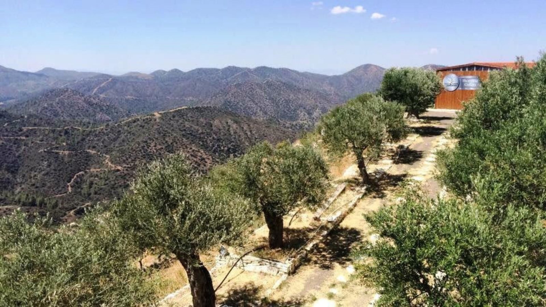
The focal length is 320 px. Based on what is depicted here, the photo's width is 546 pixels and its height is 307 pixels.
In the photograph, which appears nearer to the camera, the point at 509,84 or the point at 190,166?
the point at 190,166

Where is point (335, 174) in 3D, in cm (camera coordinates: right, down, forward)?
(775, 263, 4000)

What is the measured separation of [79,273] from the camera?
12.8 metres

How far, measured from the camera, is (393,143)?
4528cm

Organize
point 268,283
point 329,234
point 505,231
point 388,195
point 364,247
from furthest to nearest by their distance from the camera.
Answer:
point 388,195 > point 329,234 > point 268,283 > point 364,247 > point 505,231

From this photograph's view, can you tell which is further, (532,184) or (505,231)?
(532,184)

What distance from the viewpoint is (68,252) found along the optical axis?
13.0 metres

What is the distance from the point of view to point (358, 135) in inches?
1212

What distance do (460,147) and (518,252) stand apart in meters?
12.2

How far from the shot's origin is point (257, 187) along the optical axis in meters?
22.5

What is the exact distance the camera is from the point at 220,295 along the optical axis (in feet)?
66.9

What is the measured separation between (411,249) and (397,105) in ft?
101

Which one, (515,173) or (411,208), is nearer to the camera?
(411,208)

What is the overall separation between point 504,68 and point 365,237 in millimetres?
33143

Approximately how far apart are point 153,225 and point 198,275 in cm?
403

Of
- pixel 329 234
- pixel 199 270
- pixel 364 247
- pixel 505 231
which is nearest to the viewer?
pixel 505 231

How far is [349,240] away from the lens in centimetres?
2489

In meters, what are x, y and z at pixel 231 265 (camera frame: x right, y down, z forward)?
(-2.99, 8.08, 23.42)

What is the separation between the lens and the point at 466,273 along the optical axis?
35.3ft

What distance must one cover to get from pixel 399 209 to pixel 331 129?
68.6 feet

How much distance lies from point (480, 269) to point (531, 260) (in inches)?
126

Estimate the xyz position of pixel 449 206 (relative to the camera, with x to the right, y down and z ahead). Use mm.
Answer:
(7061, 2104, 12961)

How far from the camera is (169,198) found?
661 inches
